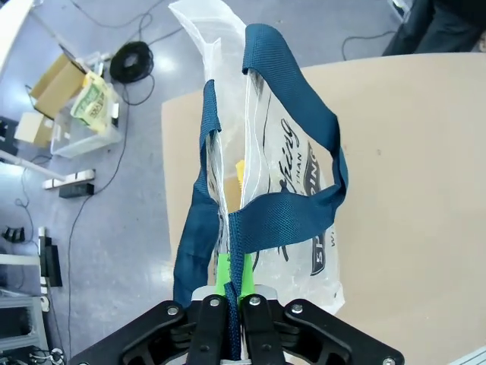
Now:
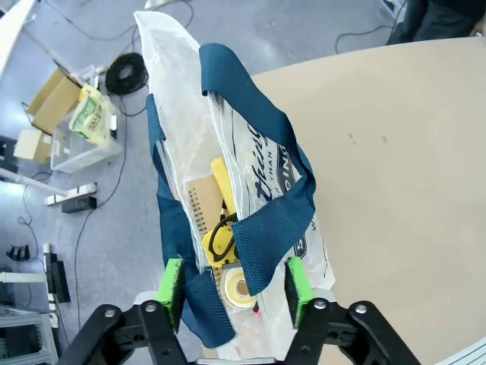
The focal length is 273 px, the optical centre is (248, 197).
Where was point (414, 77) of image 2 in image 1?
[415, 89]
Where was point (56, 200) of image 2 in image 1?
[54, 184]
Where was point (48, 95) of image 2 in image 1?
[52, 79]
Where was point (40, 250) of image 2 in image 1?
[35, 233]
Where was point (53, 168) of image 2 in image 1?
[53, 152]
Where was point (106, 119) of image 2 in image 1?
[108, 106]
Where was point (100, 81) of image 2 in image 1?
[105, 68]
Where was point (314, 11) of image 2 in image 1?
[323, 12]
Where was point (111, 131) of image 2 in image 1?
[112, 119]
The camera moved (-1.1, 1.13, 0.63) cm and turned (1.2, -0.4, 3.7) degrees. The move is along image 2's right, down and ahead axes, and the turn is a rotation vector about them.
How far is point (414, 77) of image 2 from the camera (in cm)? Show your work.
Match in image 1: (415, 89)
Lens distortion: too large to triangulate
Estimated depth ~ 43.4 cm
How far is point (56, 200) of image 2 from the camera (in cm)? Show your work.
Match in image 1: (54, 184)
Lens distortion: too large to triangulate
Estimated depth ~ 169.4 cm
